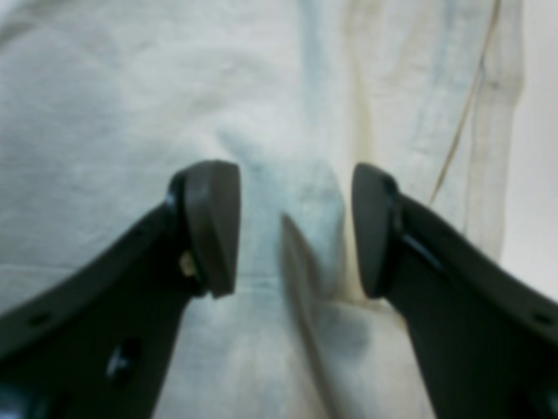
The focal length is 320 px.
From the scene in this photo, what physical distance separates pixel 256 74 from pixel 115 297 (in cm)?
11.8

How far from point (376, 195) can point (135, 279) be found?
0.216ft

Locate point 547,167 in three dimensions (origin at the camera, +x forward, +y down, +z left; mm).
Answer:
(126, -18, -112)

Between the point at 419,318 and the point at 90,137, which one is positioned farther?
the point at 90,137

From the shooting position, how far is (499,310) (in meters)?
0.053

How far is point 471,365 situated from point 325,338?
0.082 m

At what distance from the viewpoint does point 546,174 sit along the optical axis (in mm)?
126

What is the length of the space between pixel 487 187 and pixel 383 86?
62mm

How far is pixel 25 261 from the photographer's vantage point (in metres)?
0.174

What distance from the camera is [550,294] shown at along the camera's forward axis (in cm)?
12.5

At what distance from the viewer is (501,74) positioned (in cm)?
13.0

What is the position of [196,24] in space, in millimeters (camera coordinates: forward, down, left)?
(156, -89, 40)

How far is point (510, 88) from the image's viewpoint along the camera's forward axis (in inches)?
5.10

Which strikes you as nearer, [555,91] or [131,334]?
[131,334]

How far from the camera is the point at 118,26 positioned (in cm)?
16.4

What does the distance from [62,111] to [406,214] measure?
177mm

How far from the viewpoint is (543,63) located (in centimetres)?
12.8

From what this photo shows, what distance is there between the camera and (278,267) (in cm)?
14.5

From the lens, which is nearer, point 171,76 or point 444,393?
point 444,393

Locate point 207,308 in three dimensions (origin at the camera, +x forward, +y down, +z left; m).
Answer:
(0.153, 0.047, 0.034)
